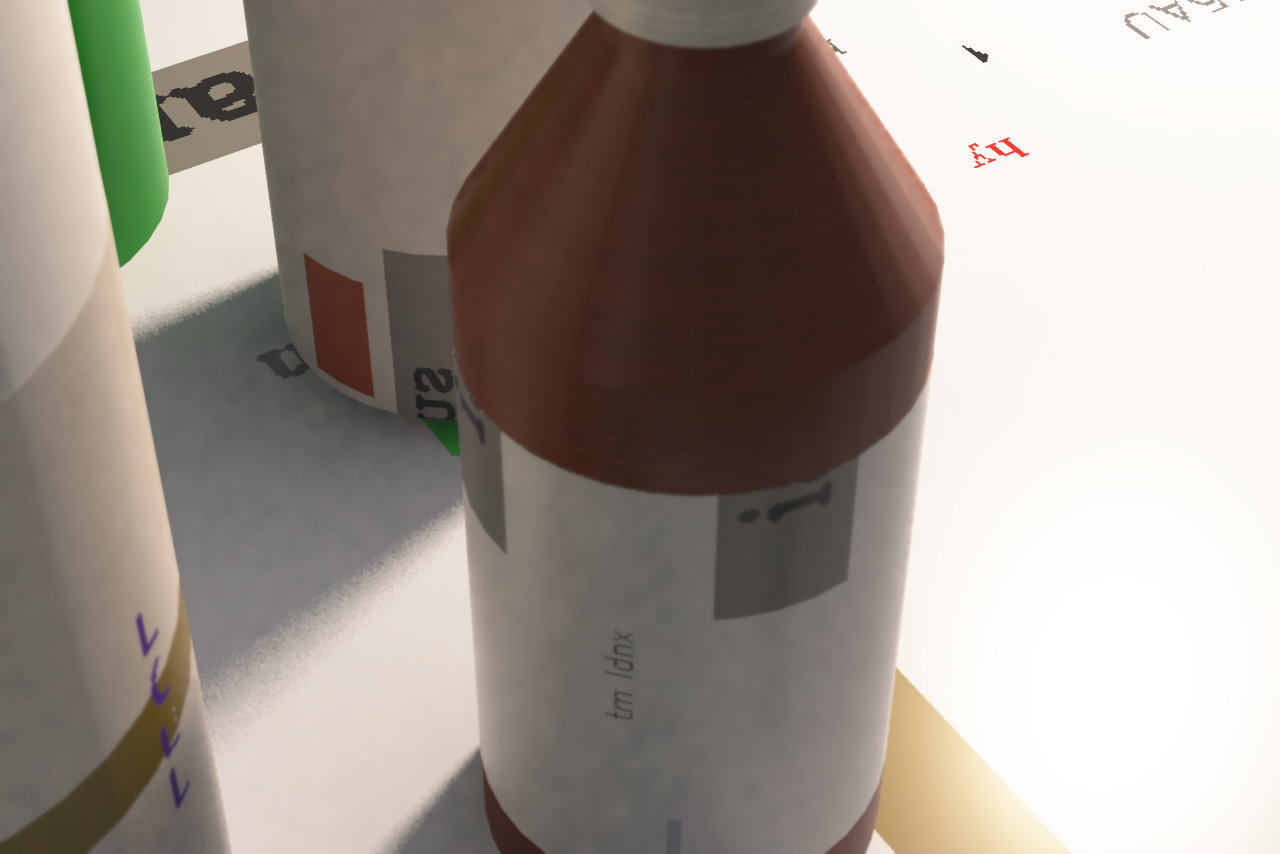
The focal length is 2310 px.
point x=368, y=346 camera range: 17.5 inches.
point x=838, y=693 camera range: 13.4 inches.
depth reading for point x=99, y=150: 18.8 inches.
